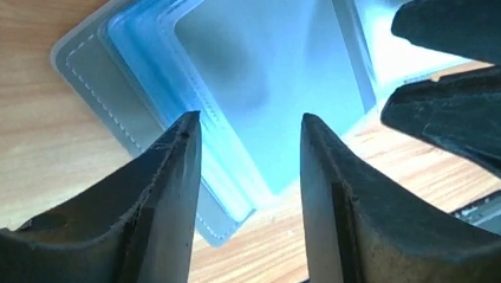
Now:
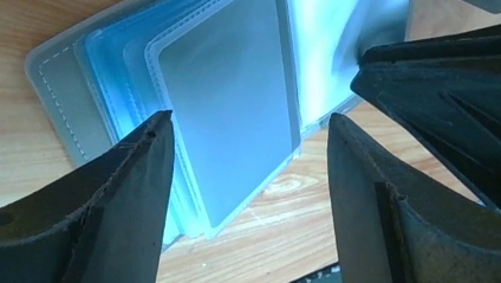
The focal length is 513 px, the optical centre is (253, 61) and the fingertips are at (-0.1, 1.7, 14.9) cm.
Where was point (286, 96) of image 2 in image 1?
[353, 54]
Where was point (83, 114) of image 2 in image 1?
[123, 100]
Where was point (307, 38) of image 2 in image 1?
out of view
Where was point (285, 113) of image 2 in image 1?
[354, 72]
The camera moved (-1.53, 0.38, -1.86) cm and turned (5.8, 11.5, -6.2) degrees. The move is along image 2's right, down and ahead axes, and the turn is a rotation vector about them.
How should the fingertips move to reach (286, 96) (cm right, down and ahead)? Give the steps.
Same point in image 1: (353, 54)
Lens distortion: small
Corrected for the turn = (353, 54) rotated by (-5.8, -11.5, 6.2) degrees = (246, 111)
Parallax in x = 246 - 286 = -40 px
Pixels from centre = 246 - 253 = -7 px
Depth = (focal length * move right - pixels from centre * move ahead) / parallax = (513 * (-1.53) - (-7) * (-1.86)) / (-40) = (-784.89 - 13.02) / (-40) = -797.91 / (-40) = 19.9 cm
Right of the camera = (x - centre x) * depth / focal length = (286 - 253) * 19.9 / 513 = 1.3 cm
Down from the camera = (y - centre y) * depth / focal length = (96 - 61) * 19.9 / 513 = 1.4 cm
Offset = (right, down, depth) - fingertips = (1.3, 1.4, 19.9) - (-0.1, 1.7, 14.9) = (1.4, -0.3, 5.0) cm
Between the fingers? no
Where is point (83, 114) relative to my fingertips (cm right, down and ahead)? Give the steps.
Same point in image 1: (123, 100)
Lens distortion: small
Corrected for the turn = (123, 100) rotated by (-5.8, -11.5, 6.2) degrees = (-3, 136)
Parallax in x = -3 - 83 = -86 px
Pixels from centre = -3 - 253 = -256 px
Depth = (focal length * move right - pixels from centre * move ahead) / parallax = (513 * (-1.53) - (-256) * (-1.86)) / (-86) = (-784.89 - 476.16) / (-86) = -1261.05 / (-86) = 14.7 cm
Right of the camera = (x - centre x) * depth / focal length = (83 - 253) * 14.7 / 513 = -4.9 cm
Down from the camera = (y - centre y) * depth / focal length = (114 - 61) * 14.7 / 513 = 1.5 cm
Offset = (right, down, depth) - fingertips = (-4.9, 1.5, 14.7) - (-0.1, 1.7, 14.9) = (-4.8, -0.2, -0.2) cm
Between the fingers? maybe
